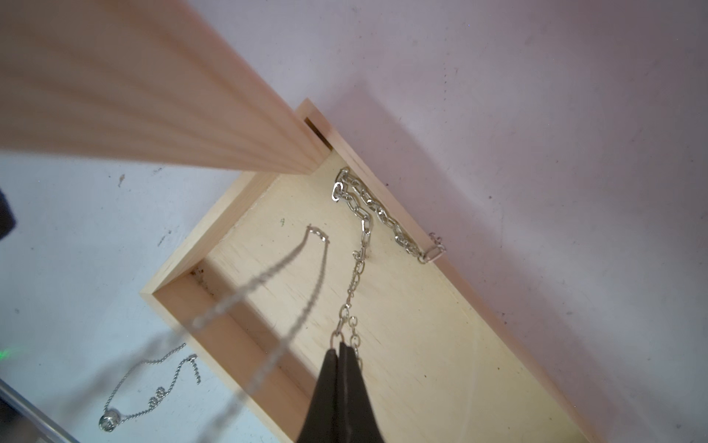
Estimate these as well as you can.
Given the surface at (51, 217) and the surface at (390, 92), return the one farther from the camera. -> the surface at (51, 217)
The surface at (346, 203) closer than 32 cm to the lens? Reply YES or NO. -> YES
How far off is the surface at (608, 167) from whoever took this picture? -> 16.1 cm
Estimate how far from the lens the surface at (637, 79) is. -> 15.4 cm
